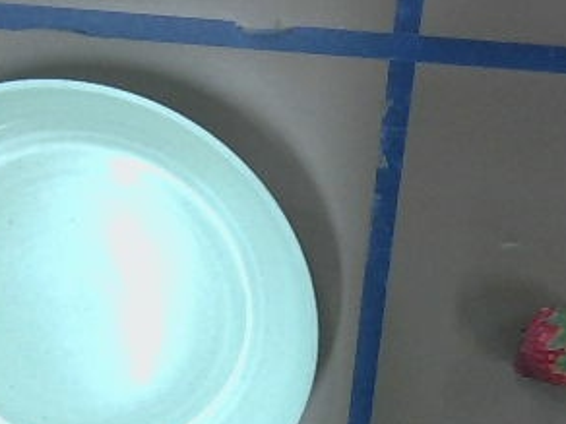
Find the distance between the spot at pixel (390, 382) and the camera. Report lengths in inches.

about 14.8in

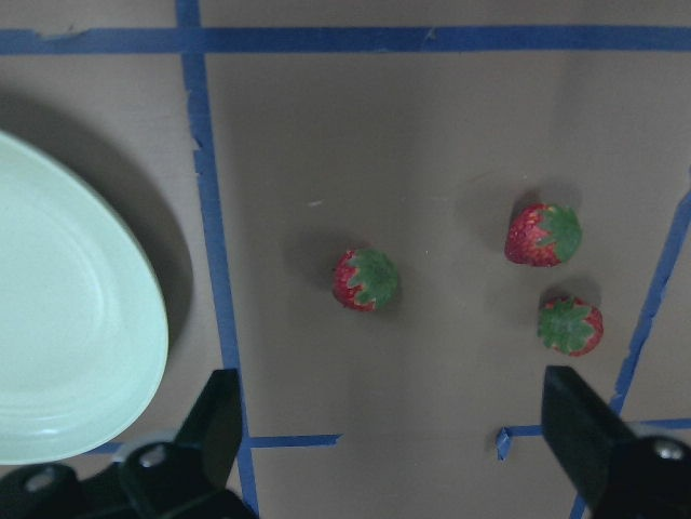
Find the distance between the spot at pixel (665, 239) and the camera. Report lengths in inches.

about 10.4in

